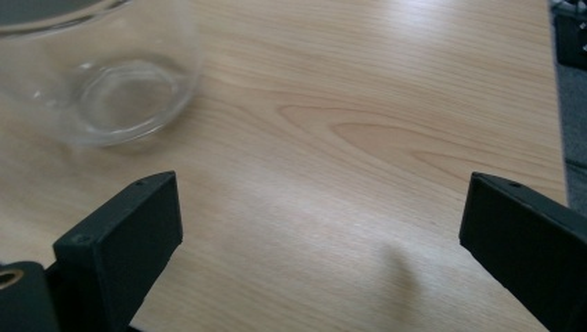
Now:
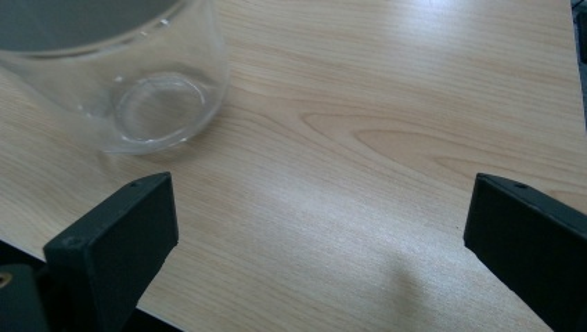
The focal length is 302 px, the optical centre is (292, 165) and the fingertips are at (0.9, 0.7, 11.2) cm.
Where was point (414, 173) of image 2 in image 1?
[391, 167]
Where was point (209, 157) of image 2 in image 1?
[180, 149]
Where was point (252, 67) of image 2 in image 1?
[228, 56]
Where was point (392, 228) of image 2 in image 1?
[367, 224]
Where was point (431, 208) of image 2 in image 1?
[407, 202]
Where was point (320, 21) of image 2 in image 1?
[300, 11]
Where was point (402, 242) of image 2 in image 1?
[377, 238]
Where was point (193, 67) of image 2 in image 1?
[164, 55]
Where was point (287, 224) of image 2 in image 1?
[259, 220]
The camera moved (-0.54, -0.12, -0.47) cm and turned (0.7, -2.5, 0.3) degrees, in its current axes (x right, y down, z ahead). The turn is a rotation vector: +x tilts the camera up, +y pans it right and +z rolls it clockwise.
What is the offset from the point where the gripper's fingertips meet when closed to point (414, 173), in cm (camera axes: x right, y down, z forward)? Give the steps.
Same point in image 1: (391, 167)
Lens distortion: small
Corrected for the turn = (391, 167) rotated by (-0.7, 2.5, -0.3) degrees = (406, 170)
Shift in x = 406 - 414 = -8 px, too small to triangulate
Estimated depth ~ 13.8 cm
Right of the camera = (x - centre x) * depth / focal length = (414 - 292) * 13.8 / 302 = 5.6 cm
Down from the camera = (y - centre y) * depth / focal length = (173 - 165) * 13.8 / 302 = 0.4 cm
Offset = (right, down, depth) - fingertips = (5.6, 0.4, 13.8) - (0.9, 0.7, 11.2) = (4.7, -0.3, 2.6) cm
Between the fingers? no
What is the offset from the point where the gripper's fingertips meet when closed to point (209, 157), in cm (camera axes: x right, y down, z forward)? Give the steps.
Same point in image 1: (180, 149)
Lens distortion: small
Corrected for the turn = (180, 149) rotated by (-0.7, 2.5, -0.3) degrees = (195, 153)
Shift in x = 195 - 209 = -14 px
Pixels from centre = 195 - 292 = -97 px
Depth = (focal length * move right - pixels from centre * move ahead) / shift = (302 * (-0.54) - (-97) * (-0.47)) / (-14) = (-163.08 - 45.59) / (-14) = -208.67 / (-14) = 14.9 cm
Right of the camera = (x - centre x) * depth / focal length = (209 - 292) * 14.9 / 302 = -4.1 cm
Down from the camera = (y - centre y) * depth / focal length = (157 - 165) * 14.9 / 302 = -0.4 cm
Offset = (right, down, depth) - fingertips = (-4.1, -0.4, 14.9) - (0.9, 0.7, 11.2) = (-5.0, -1.1, 3.7) cm
Between the fingers? no
